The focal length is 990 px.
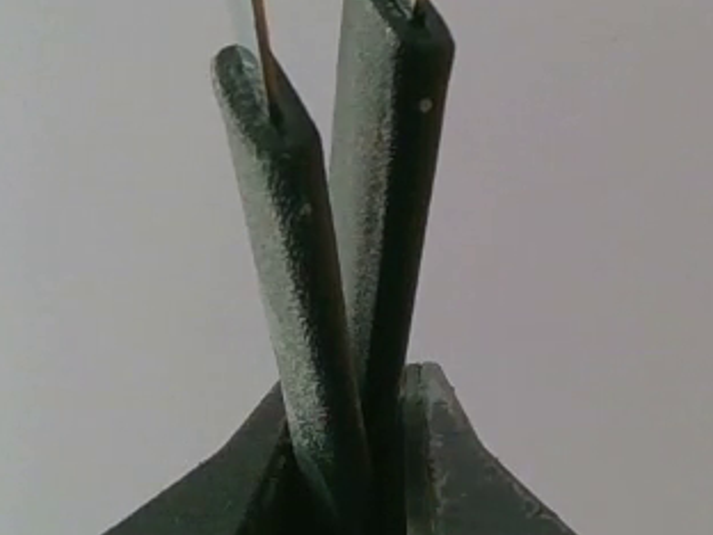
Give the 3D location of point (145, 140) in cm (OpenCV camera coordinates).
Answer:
(-11.9, -7.3, 56.6)

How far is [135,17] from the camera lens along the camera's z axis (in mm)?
561

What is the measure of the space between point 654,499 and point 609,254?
14.1 centimetres

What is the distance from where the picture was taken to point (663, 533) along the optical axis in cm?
55.2

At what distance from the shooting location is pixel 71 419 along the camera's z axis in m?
0.583

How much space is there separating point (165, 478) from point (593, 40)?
1.146ft

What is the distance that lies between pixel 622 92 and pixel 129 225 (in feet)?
0.954

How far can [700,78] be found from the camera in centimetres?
53.3

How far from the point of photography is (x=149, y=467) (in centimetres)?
57.5

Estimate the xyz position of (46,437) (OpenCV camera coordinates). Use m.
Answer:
(-0.178, 0.098, 0.586)

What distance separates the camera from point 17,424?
58.6 cm

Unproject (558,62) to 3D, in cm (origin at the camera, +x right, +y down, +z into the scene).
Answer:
(11.5, -11.6, 54.7)

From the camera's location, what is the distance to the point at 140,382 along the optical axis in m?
0.578

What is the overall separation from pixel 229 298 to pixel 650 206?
0.242 meters

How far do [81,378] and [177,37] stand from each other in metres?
0.203

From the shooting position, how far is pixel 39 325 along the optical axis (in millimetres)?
581

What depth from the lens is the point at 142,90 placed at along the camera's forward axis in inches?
22.19

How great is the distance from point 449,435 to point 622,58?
47.3 centimetres

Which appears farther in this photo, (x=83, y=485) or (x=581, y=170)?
(x=83, y=485)
